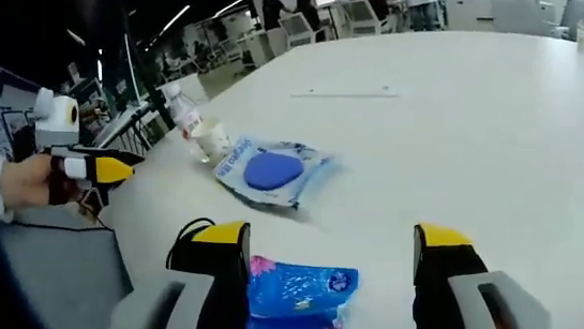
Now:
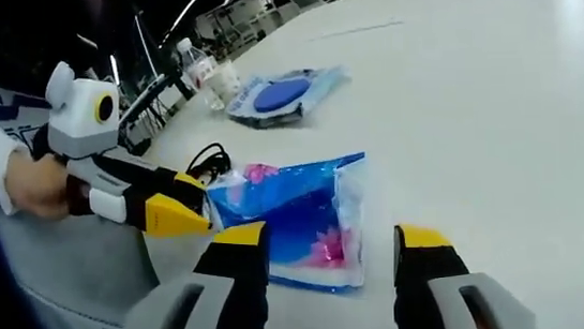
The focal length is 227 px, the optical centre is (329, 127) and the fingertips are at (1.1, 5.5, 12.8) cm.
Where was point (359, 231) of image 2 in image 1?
out of view
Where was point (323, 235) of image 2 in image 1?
out of view
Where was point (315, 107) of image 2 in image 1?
[310, 199]
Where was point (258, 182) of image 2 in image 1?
[257, 275]
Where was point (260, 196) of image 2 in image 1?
[260, 292]
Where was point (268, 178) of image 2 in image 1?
[266, 273]
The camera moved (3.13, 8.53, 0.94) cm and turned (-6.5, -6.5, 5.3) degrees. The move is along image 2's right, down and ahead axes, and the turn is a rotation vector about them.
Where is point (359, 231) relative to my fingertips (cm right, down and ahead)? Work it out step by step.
In image 1: out of view, so can't triangulate
Depth ≈ 13.2 cm
Right of the camera ≈ 1.9 cm
Down from the camera ≈ 6.5 cm
From the fingertips = (right, down, depth) − fingertips = (1.9, 6.5, 13.2) − (1.1, 5.5, 12.8) = (0.8, 1.0, 0.4) cm
Between the fingers? yes
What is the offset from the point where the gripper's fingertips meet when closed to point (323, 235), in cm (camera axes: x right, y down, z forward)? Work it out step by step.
In image 1: out of view, so can't triangulate
Depth ≈ 13.6 cm
Right of the camera ≈ -0.4 cm
Down from the camera ≈ 7.0 cm
From the fingertips = (right, down, depth) − fingertips = (-0.4, 7.0, 13.6) − (1.1, 5.5, 12.8) = (-1.5, 1.5, 0.8) cm
Between the fingers? maybe
